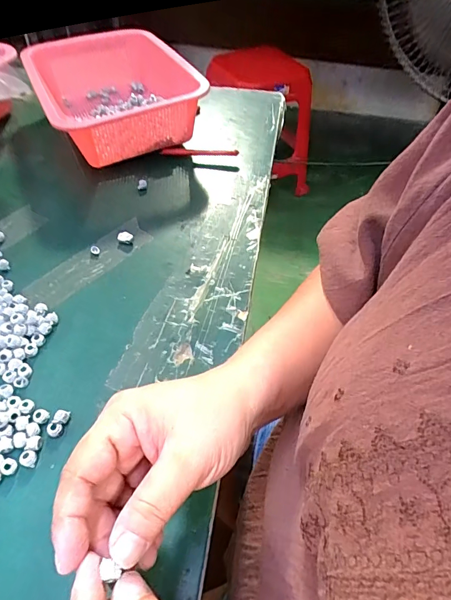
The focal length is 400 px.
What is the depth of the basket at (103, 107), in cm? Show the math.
Edge pixels: (48, 122), (204, 76)
Real size ≈ 21.6 cm
Size in pixels = √((204 - 48)² + (122 - 76)²) = 163 px
Distance from the camera = focal length · real size / size in pixels = 400 · 21.6 / 163 = 53.0 cm
